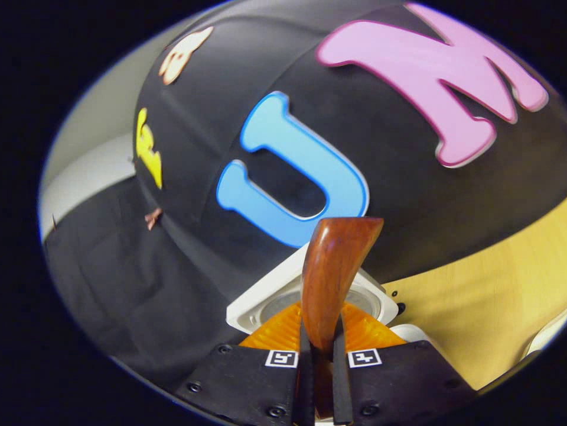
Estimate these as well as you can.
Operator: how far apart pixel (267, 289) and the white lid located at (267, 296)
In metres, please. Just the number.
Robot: 0.011
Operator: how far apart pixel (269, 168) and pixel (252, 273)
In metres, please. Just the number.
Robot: 0.417
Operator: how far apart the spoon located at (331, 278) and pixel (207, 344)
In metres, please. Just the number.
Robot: 0.812
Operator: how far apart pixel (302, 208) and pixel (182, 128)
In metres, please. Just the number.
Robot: 0.350
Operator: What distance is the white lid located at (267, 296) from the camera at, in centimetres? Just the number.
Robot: 21.5
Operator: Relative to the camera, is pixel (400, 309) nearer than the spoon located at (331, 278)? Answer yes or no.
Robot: No
